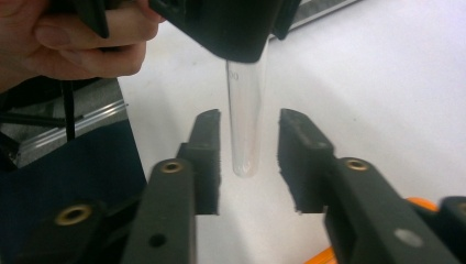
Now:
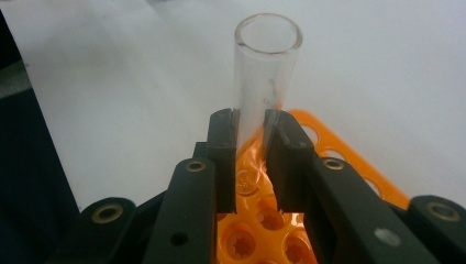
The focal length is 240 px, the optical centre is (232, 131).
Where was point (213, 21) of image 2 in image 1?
[300, 74]
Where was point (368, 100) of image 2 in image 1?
out of view
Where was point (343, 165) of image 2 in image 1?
on the gripper
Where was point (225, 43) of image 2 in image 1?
[314, 99]
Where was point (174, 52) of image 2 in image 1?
[261, 104]
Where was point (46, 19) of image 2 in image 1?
[144, 62]
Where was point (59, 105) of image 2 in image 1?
[154, 148]
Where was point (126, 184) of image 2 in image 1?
[218, 242]
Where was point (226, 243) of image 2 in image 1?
out of view
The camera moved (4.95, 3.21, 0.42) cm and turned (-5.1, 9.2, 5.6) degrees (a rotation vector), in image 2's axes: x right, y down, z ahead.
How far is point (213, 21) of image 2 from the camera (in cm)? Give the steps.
Match in image 1: (300, 74)
Lens distortion: small
Corrected for the turn = (300, 74) rotated by (5.1, -9.2, -5.6) degrees = (254, 48)
Parallax in x = 254 - 213 = 41 px
Pixels from centre = 254 - 232 = 22 px
Depth = (focal length * move right - pixels from centre * move ahead) / parallax = (240 * 4.95 - 22 * 0.42) / 41 = (1188 - 9.24) / 41 = 1178.76 / 41 = 28.8 cm
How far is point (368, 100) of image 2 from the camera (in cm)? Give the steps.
Match in image 1: out of view, so can't triangulate
Depth by eye ~ 21.4 cm
